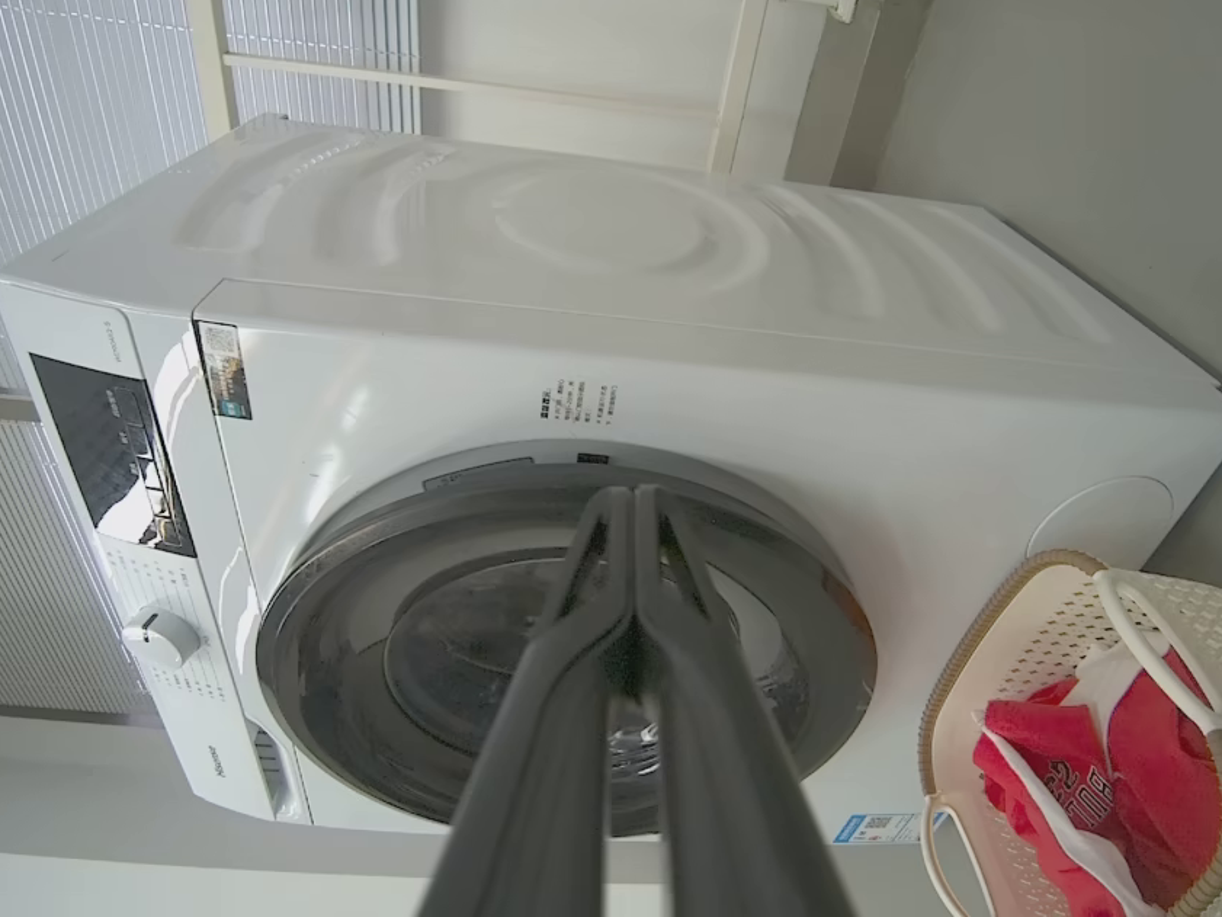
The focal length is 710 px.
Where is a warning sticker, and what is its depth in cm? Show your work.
Position in the image: (221, 355)
Edge pixels: (215, 322), (233, 417)
Size in the image = √((233 - 215)² + (417 - 322)²) = 97 px
Actual size ≈ 6.2 cm
Distance = focal length · actual size / size in the image = 710 · 6.2 / 97 = 45.4 cm
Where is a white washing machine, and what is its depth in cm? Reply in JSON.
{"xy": [375, 337], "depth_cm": 43.3}
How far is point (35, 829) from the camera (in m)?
2.02
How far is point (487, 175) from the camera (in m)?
0.71
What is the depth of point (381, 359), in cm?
43.9
